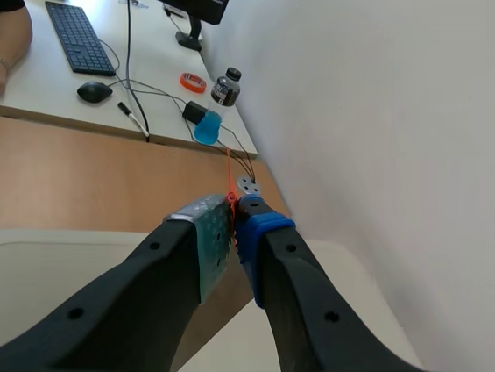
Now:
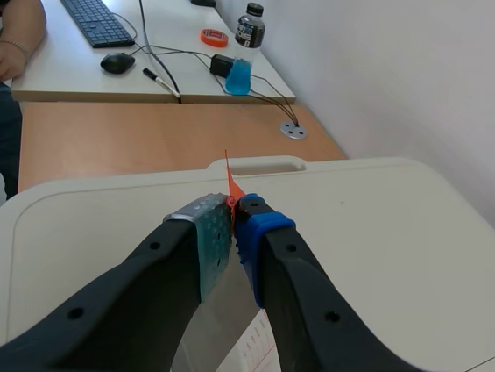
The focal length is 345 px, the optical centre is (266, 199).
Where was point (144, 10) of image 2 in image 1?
[131, 43]
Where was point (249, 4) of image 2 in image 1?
[229, 69]
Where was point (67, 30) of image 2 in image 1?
[51, 49]
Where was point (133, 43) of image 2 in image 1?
[114, 74]
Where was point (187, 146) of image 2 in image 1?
[146, 187]
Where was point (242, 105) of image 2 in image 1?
[206, 154]
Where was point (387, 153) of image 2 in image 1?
[327, 226]
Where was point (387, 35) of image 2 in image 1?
[343, 125]
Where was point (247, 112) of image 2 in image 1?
[210, 161]
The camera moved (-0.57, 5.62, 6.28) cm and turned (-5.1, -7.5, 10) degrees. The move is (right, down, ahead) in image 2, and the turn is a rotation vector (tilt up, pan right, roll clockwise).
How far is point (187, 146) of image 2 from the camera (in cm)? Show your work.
Same point in image 1: (146, 187)
Lens distortion: small
With the camera's turn undone = (146, 187) rotated by (5.1, 7.5, -10) degrees = (191, 174)
Parallax in y = 174 - 146 = 28 px
Pixels from centre = 174 - 199 = -25 px
Depth = (focal length * move down - pixels from centre * move ahead) / parallax = (345 * 5.62 - (-25) * 6.28) / 28 = (1938.9 - (-157)) / 28 = 2095.9 / 28 = 74.9 cm
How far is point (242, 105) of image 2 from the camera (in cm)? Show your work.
Same point in image 1: (206, 154)
Lens distortion: small
With the camera's turn undone = (206, 154) rotated by (5.1, 7.5, -10) degrees = (241, 131)
Parallax in y = 131 - 105 = 26 px
Pixels from centre = 131 - 199 = -68 px
Depth = (focal length * move down - pixels from centre * move ahead) / parallax = (345 * 5.62 - (-68) * 6.28) / 26 = (1938.9 - (-427.04)) / 26 = 2365.94 / 26 = 91.0 cm
